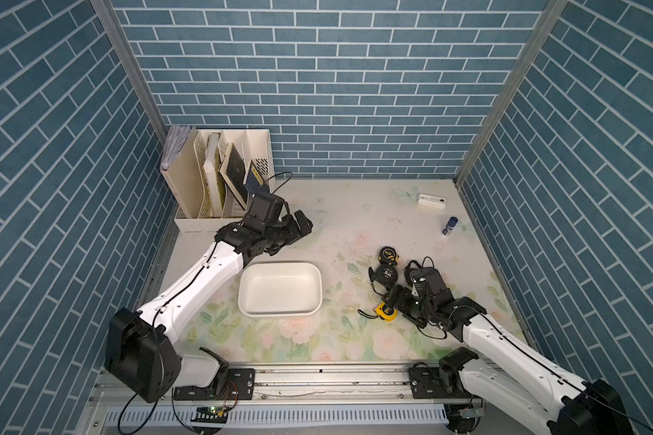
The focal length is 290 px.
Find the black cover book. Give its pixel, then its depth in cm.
(232, 171), 100.9 cm
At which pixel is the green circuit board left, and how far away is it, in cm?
(211, 414), 72.7 cm
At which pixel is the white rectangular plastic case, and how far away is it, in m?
(435, 201), 1.139 m
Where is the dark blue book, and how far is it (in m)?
(257, 187), 1.081 m
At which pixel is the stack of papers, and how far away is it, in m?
(178, 135), 0.944 m
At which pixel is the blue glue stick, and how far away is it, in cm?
(453, 221), 99.2 cm
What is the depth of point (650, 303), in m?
0.57
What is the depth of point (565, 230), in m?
0.75
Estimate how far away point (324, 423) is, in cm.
70.6
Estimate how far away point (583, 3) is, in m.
0.71
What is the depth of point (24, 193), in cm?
56.7
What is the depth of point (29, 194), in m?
0.57
